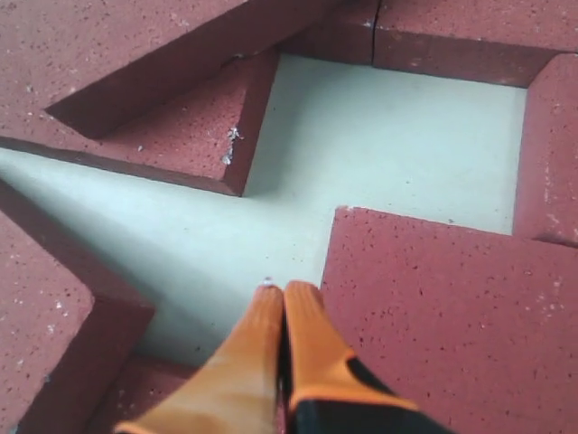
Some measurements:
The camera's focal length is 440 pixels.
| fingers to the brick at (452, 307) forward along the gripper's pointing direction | 108 mm |
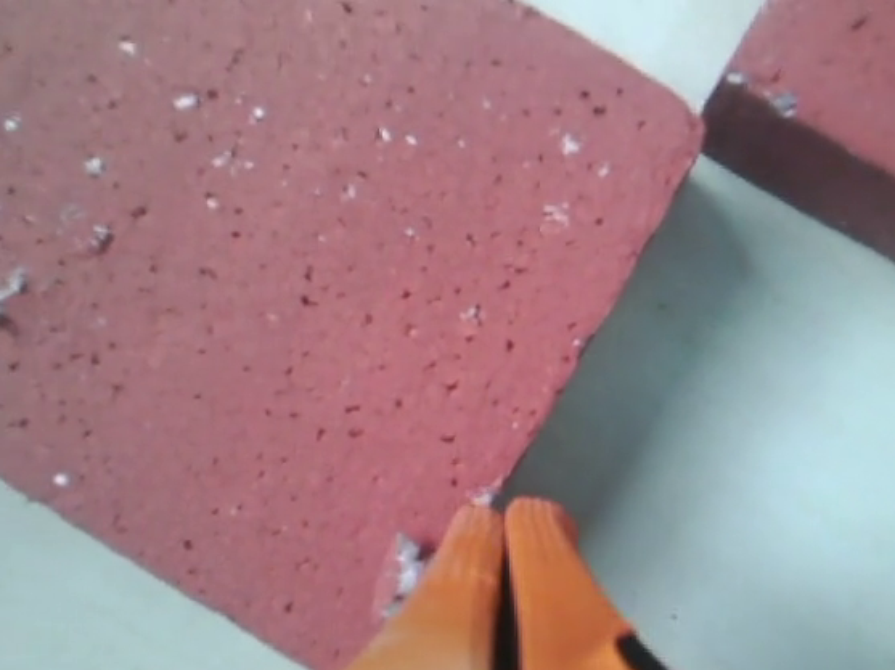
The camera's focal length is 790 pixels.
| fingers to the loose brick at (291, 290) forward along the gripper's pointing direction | 32 mm |
